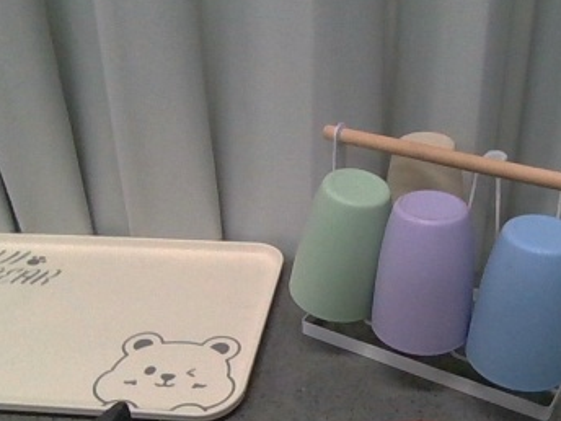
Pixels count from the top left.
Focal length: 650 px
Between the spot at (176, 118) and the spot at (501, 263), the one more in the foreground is the spot at (501, 263).
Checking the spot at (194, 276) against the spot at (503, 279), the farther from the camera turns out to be the spot at (194, 276).
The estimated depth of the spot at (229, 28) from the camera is 64.1cm.
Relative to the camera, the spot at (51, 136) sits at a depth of 70.6cm.
